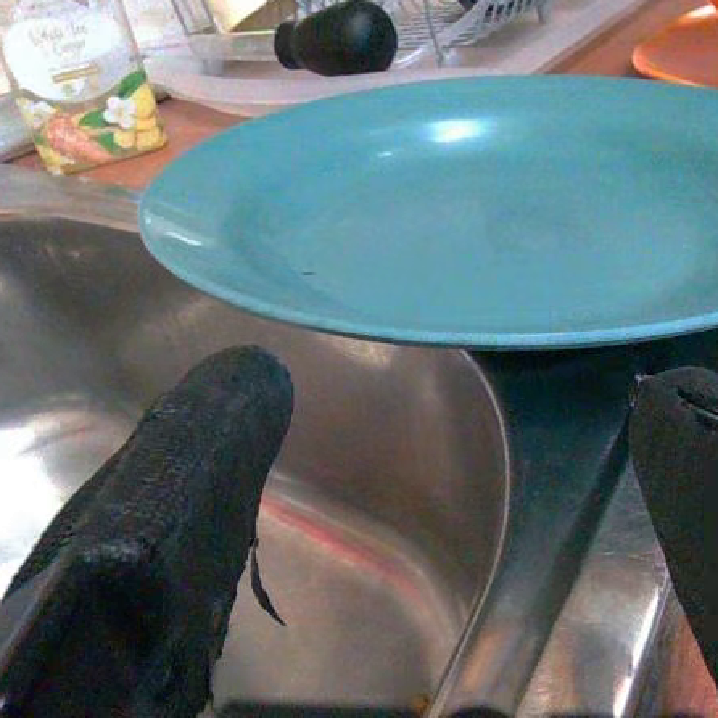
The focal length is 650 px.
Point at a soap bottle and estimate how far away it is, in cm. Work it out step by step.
Pixel: (49, 5)
Opposite edges: (7, 69), (125, 17)
Size in the image = sqrt((125 - 7)^2 + (69 - 17)^2) = 129 px
Real size ≈ 6.9 cm
Depth = focal length * real size / size in the image = 650 * 6.9 / 129 = 34.8 cm
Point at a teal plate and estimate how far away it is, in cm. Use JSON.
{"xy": [503, 211], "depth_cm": 24.2}
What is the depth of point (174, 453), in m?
0.070
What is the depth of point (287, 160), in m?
0.266
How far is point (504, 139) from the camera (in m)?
0.292
